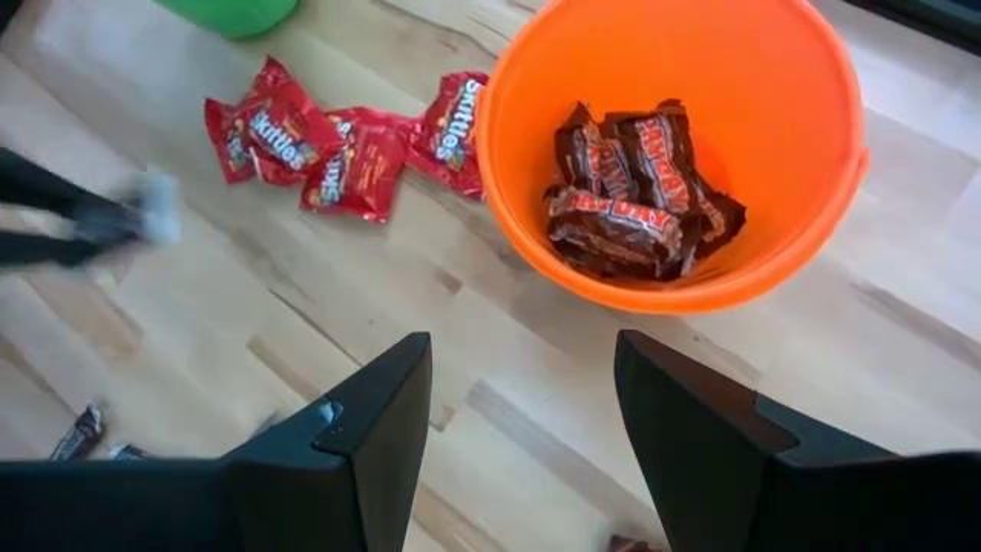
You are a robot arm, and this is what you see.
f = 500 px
With respect to the fingers, the orange bucket near [675, 138] is located on the right.
Depth-wise, along the approach, the orange bucket near [675, 138] lies in front of the fingers by 183 mm.
In the end effector frame, the vertical misalignment between the approach axis and the orange bucket near [675, 138] is 29 mm up.
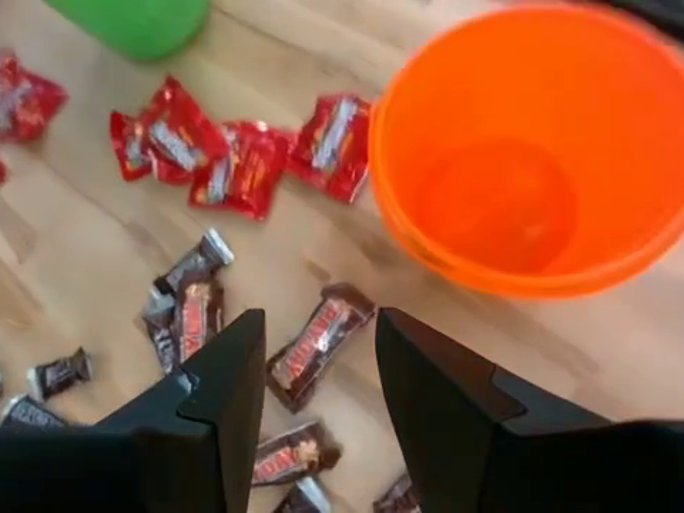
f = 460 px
With respect to the fingers, the orange bucket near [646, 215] is located on the right.
Depth-wise, along the approach, the orange bucket lies in front of the fingers by 122 mm.
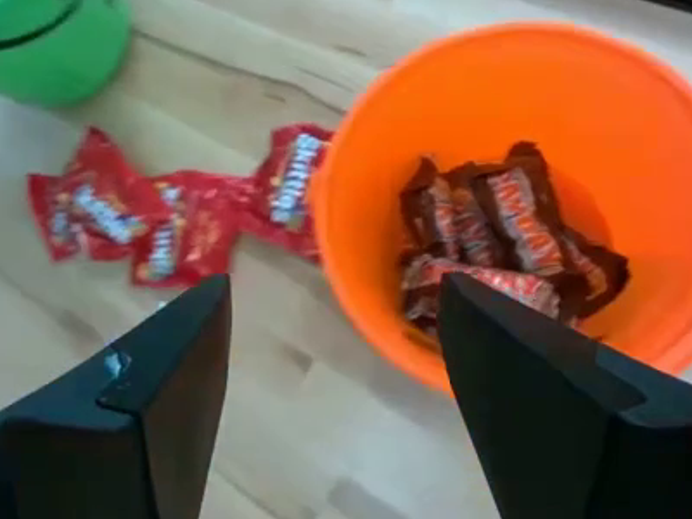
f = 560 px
With respect to the fingers, the orange bucket near [644, 142] is located on the right.
Depth-wise, along the approach, the orange bucket near [644, 142] lies in front of the fingers by 122 mm.
